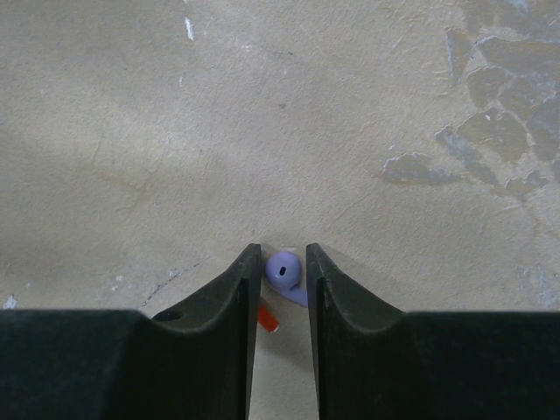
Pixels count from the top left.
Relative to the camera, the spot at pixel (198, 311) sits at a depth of 3.0 inches.
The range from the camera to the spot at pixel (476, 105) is 5.8 inches.
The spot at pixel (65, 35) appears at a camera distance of 6.0 inches.
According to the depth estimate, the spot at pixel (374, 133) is 5.9 inches from the camera.
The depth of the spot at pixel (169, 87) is 6.0 inches.
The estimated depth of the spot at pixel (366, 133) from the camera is 5.9 inches.
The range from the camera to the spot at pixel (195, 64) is 5.9 inches.
